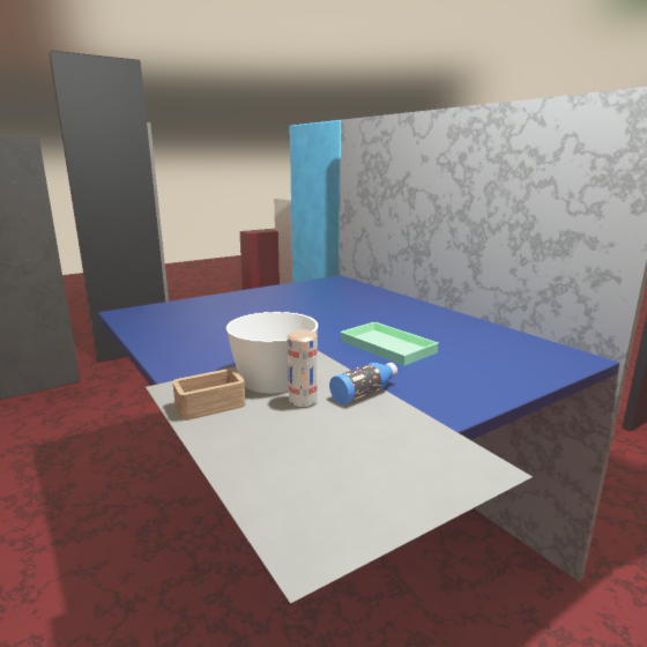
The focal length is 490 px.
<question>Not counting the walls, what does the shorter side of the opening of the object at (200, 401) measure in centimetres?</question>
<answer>5.4</answer>
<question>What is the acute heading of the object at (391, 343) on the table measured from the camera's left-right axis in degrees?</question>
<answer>49</answer>
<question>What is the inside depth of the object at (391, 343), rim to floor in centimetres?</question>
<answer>2.2</answer>
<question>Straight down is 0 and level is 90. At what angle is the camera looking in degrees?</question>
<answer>72</answer>
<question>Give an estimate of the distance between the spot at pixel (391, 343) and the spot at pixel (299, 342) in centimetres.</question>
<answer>40.5</answer>
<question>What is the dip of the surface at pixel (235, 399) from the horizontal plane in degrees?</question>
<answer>90</answer>
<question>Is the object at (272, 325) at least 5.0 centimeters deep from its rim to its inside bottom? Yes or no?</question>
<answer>yes</answer>
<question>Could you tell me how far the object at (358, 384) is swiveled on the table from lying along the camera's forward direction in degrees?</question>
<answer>50</answer>
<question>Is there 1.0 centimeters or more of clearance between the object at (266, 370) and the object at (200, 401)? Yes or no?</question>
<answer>yes</answer>
